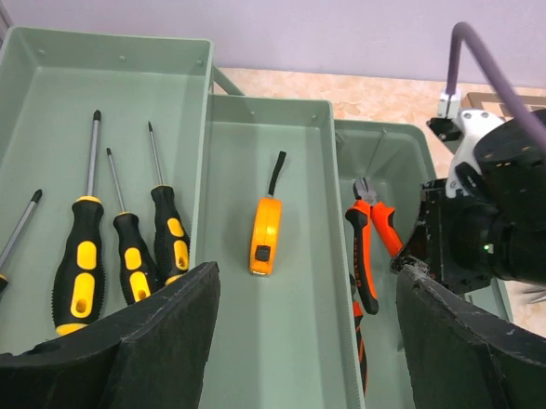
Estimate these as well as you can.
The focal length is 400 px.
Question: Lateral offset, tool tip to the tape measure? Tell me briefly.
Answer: Probably 0.030 meters left.

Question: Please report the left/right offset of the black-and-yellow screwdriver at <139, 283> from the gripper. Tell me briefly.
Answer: Looks like 0.107 meters left.

